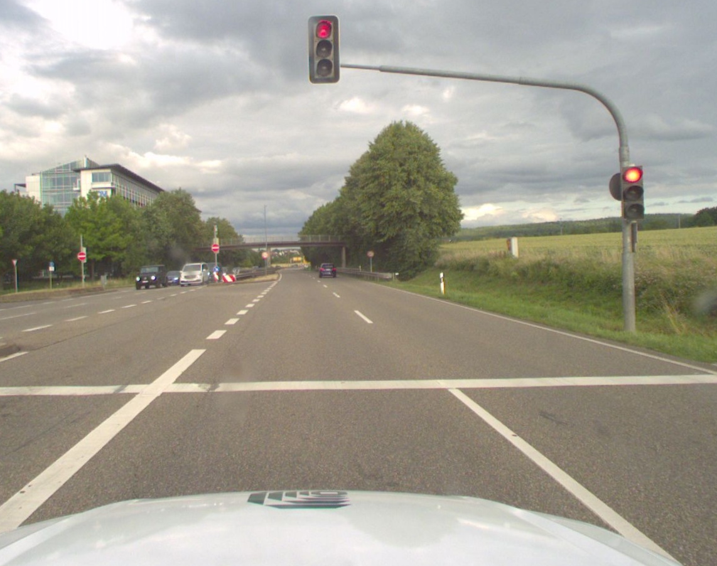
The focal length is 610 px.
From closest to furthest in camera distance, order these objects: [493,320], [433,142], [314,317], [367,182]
[493,320], [314,317], [367,182], [433,142]

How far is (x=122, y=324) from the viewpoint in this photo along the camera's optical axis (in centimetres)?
1583

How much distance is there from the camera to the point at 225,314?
1854 cm

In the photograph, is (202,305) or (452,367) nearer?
(452,367)

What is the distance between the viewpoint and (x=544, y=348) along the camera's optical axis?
35.3 feet

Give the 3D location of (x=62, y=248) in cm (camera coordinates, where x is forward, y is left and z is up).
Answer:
(5829, 2998, 341)

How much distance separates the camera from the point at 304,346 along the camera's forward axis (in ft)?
36.2

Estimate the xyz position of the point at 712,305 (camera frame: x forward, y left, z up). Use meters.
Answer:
(15.75, -8.36, -0.50)

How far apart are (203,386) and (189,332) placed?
6.40 m

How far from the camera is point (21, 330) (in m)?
15.3

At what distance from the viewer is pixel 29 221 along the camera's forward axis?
185 feet

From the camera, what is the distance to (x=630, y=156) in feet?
44.4

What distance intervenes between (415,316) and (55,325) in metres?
10.0

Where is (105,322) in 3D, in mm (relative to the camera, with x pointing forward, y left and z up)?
(16306, 7094, -1110)

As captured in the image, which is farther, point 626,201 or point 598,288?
point 598,288

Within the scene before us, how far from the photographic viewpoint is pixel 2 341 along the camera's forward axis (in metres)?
12.6

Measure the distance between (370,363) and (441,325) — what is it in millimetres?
5713

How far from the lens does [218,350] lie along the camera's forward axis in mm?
10668

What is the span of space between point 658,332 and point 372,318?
6777 mm

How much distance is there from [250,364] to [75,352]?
3.69m

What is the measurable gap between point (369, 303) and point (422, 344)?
37.3ft

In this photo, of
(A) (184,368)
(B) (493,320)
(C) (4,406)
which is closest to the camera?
(C) (4,406)

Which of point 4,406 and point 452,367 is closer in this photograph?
point 4,406
